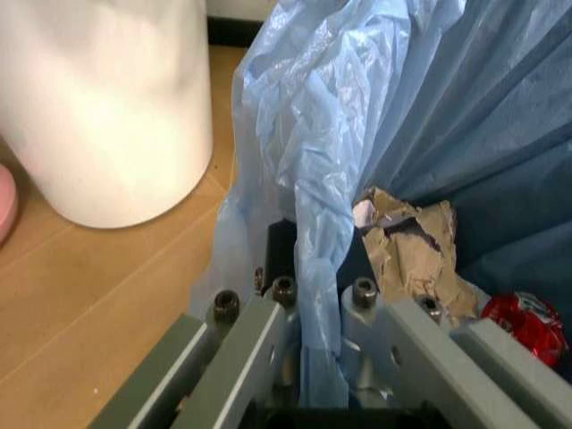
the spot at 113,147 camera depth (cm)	41.4
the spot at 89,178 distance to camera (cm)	43.7
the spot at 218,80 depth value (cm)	76.0
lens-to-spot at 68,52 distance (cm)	32.4
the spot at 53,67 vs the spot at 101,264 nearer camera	spot at 53,67
